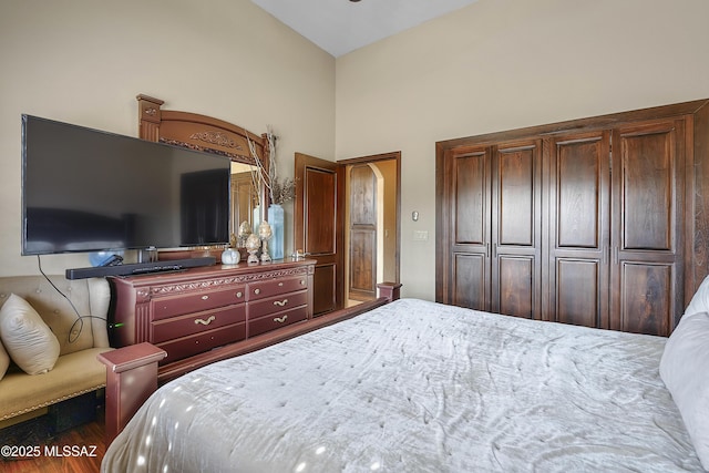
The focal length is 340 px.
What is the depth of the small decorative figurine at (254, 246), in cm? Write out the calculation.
Edge pixels: (253, 233), (253, 263)
Physical span ≈ 29.3 cm
Span in pixels = 263 − 233 = 30 px
Distance from the camera = focal length × physical span ÷ span in pixels = 340 × 29.3 ÷ 30 = 332.1 cm
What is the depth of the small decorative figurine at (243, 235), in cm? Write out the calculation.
Edge pixels: (246, 220), (241, 247)
Physical span ≈ 27.9 cm
Span in pixels = √((246 − 241)² + (247 − 220)²) = 27 px
Distance from the camera = focal length × physical span ÷ span in pixels = 340 × 27.9 ÷ 27 = 351.3 cm
